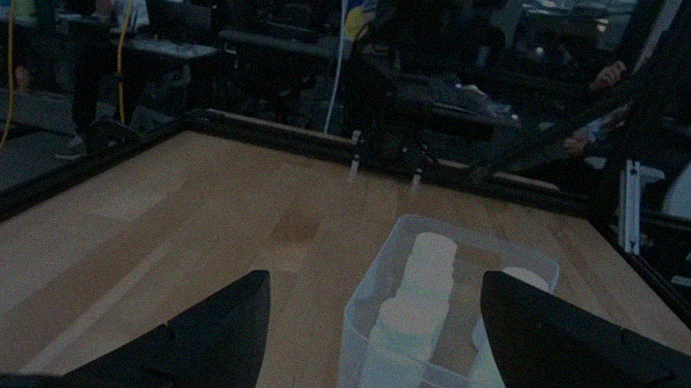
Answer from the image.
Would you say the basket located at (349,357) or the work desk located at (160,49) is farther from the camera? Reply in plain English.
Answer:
Farther: the work desk
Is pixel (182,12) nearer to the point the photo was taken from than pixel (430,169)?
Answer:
Nope
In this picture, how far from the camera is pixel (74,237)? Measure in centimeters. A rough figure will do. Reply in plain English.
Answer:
It's about 40 centimetres away.
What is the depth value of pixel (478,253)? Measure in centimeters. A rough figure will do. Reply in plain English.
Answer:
The camera is 54 centimetres from pixel (478,253).
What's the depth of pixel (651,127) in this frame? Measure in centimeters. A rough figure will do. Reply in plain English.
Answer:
It's roughly 68 centimetres from the lens.
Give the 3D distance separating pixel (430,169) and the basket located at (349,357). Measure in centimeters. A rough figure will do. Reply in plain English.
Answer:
Straight line: 55 centimetres.
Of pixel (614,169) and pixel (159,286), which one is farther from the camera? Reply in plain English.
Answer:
That's pixel (614,169).
